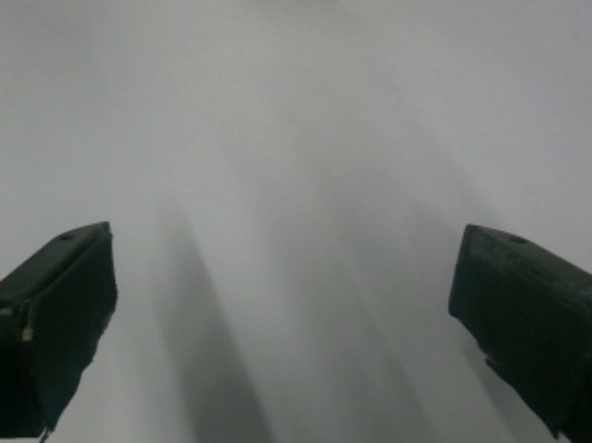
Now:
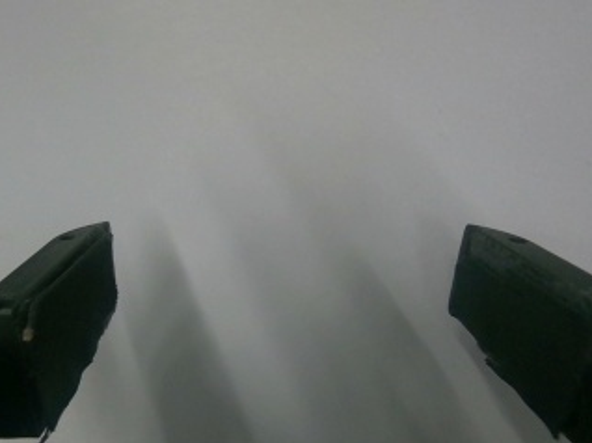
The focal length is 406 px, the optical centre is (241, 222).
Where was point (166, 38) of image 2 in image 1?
[198, 54]
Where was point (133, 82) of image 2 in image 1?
[165, 100]
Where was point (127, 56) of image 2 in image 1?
[160, 72]
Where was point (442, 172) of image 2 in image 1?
[463, 209]
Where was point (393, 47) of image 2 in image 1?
[424, 73]
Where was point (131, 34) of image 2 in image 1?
[163, 48]
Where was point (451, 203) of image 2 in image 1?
hidden
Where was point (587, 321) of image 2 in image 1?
on the gripper
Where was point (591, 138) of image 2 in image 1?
out of view
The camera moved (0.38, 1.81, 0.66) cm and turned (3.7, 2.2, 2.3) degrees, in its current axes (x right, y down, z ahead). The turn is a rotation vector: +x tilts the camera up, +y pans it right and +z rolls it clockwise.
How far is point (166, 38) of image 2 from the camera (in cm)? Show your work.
Same point in image 1: (198, 54)
Lens distortion: small
Without the rotation = (198, 54) rotated by (-3.7, -2.2, -2.3) degrees = (177, 85)
Disparity in y = 85 - 38 = 47 px
Pixels from centre = 85 - 222 = -137 px
Depth = (focal length * move down - pixels from centre * move ahead) / disparity = (406 * 1.81 - (-137) * 0.66) / 47 = (734.86 - (-90.42)) / 47 = 825.28 / 47 = 17.6 cm
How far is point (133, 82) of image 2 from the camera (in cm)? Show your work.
Same point in image 1: (165, 100)
Lens distortion: small
Without the rotation = (165, 100) rotated by (-3.7, -2.2, -2.3) degrees = (146, 131)
Disparity in y = 131 - 82 = 49 px
Pixels from centre = 131 - 222 = -91 px
Depth = (focal length * move down - pixels from centre * move ahead) / disparity = (406 * 1.81 - (-91) * 0.66) / 49 = (734.86 - (-60.06)) / 49 = 794.92 / 49 = 16.2 cm
